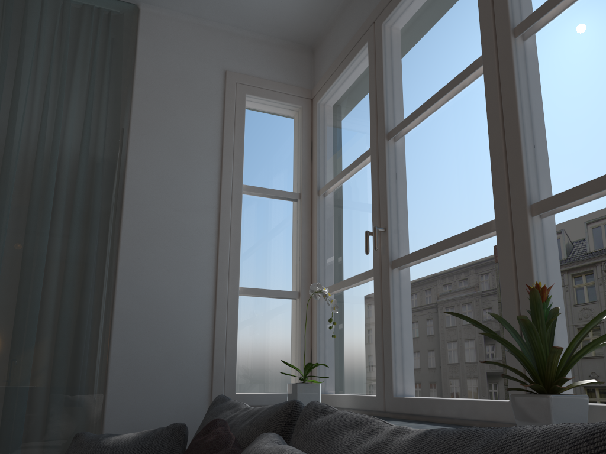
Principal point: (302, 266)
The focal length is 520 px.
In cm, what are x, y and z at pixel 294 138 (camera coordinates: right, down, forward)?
(-65, -973, 3985)

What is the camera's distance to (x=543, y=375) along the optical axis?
1.04m

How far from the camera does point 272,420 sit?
1.29m

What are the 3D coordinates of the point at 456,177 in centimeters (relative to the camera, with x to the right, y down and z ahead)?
(769, -445, 2622)

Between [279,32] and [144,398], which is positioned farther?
[279,32]

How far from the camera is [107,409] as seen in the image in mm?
2207

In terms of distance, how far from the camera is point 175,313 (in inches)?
94.2

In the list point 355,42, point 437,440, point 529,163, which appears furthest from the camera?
point 529,163

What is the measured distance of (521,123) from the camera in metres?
1.42

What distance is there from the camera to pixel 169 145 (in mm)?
2549

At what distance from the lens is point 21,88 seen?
2342mm

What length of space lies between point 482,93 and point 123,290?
2576 centimetres

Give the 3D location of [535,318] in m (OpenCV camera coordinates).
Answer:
(0.46, 0.10, 1.03)

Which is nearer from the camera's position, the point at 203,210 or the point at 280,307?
the point at 203,210

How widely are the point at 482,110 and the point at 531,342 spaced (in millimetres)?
26521

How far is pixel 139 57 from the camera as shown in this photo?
8.48 feet

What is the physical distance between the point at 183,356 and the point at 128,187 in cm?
82

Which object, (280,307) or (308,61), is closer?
(308,61)

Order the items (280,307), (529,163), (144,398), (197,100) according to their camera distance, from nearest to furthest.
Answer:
(144,398), (197,100), (529,163), (280,307)

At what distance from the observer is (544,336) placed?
3.38ft

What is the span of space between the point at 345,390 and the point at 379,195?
26.1m

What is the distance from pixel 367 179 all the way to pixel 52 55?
25702mm

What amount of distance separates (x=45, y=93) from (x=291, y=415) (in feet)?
6.44
